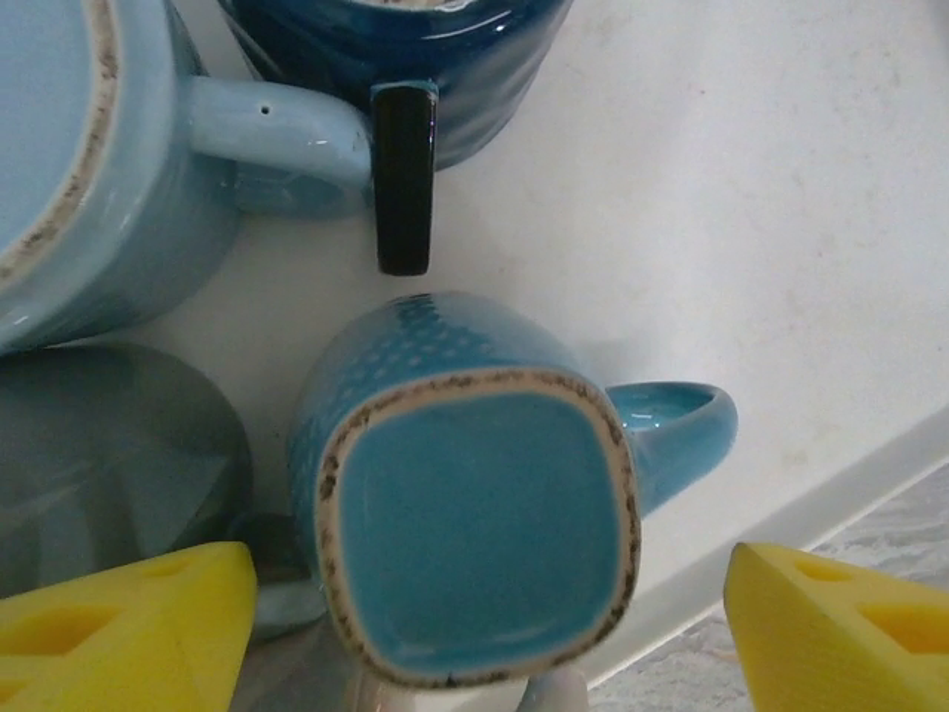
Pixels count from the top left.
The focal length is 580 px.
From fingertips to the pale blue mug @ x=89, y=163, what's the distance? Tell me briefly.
9.4 centimeters away.
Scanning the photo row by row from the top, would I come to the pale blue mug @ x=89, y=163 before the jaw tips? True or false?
True.
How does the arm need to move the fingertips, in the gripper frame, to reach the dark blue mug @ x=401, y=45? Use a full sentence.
Move 1.7 centimeters to the left, 7.7 centimeters up and 5.0 centimeters forward.
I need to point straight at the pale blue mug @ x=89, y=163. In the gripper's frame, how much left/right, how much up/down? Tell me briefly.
It's 6.6 centimeters to the left and 5.9 centimeters up.
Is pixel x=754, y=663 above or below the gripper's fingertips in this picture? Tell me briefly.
Pixel x=754, y=663 appears below the gripper's fingertips in the picture.
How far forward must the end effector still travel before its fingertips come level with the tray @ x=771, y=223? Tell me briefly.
13.7 centimeters in the pointing direction.
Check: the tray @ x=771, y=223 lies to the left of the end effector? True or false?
false
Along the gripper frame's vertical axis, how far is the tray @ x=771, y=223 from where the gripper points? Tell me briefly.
Target offset 2.6 centimeters up.
